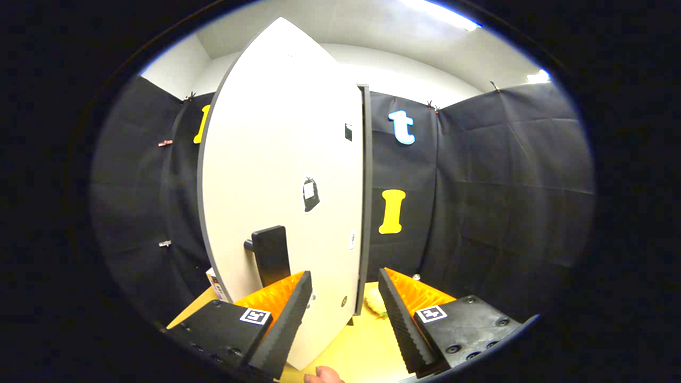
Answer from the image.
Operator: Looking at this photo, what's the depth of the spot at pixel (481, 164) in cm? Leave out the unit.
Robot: 71.9
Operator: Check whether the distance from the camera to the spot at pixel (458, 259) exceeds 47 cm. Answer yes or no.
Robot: Yes.
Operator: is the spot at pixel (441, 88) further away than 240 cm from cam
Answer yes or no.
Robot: No.
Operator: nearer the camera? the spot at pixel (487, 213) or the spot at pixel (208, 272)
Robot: spot at pixel (208, 272)
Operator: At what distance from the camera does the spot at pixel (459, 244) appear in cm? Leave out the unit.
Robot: 85.5
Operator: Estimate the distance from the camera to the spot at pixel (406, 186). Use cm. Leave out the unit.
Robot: 100.7
